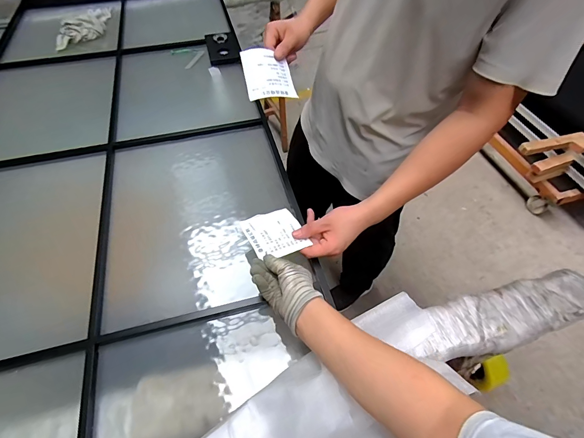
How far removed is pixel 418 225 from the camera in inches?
71.82

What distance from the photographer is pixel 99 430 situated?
45.9 centimetres

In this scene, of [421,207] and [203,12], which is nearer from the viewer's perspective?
[203,12]

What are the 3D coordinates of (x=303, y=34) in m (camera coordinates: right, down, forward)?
(0.024, -0.379, 0.681)

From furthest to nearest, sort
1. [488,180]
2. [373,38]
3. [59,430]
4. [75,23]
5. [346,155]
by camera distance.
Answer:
1. [488,180]
2. [75,23]
3. [346,155]
4. [373,38]
5. [59,430]

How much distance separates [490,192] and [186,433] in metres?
2.06

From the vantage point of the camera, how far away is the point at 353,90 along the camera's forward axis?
690 millimetres

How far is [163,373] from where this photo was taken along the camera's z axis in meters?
0.51

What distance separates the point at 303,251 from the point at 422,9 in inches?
17.14

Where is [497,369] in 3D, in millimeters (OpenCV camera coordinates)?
(464, 340, 748)

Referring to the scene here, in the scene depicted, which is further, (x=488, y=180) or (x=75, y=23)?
(x=488, y=180)

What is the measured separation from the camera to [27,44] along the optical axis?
112.7 centimetres

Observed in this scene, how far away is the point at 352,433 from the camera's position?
1.305ft

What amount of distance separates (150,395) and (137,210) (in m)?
0.37

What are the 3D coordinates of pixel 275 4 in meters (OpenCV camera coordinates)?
(-0.077, -1.013, 1.560)

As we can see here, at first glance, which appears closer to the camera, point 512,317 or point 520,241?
point 512,317

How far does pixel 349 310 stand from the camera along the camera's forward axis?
4.924 ft

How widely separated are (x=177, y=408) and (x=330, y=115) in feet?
2.14

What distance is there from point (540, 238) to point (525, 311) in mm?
1530

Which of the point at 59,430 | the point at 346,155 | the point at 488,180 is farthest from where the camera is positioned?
the point at 488,180

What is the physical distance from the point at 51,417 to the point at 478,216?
1993mm

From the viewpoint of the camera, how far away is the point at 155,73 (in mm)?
1014

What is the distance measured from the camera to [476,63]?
516 mm
